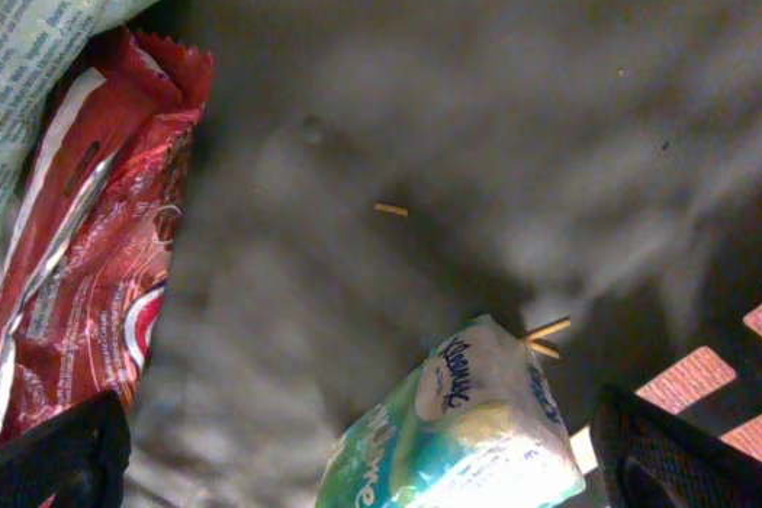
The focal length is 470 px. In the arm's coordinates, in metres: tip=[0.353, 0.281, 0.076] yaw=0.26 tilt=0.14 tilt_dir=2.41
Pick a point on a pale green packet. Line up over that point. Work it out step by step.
Pale green packet: pixel (459, 444)
Going straight down, the gripper lands at: (373, 295)
Offset right in the image ~ 0.023 m
Offset up in the image ~ -0.012 m
Image right, in the arm's axes = (cos(yaw), sin(yaw)) = (cos(0.26), sin(0.26)) = (0.966, 0.257)
Image up, in the arm's axes = (-sin(yaw), cos(yaw)) = (-0.257, 0.966)
Move = offset right * image right + offset up * image up = 0.023 * (0.966, 0.257) + (-0.012) * (-0.257, 0.966) = (0.025, -0.006) m
New position = tip + move = (0.353, 0.281) + (0.025, -0.006) = (0.378, 0.275) m
Length of the move = sqrt(0.025**2 + (-0.006)**2) = 0.026 m
Lined up already (within 0.02 m)? 0.026 >= 0.02, so no
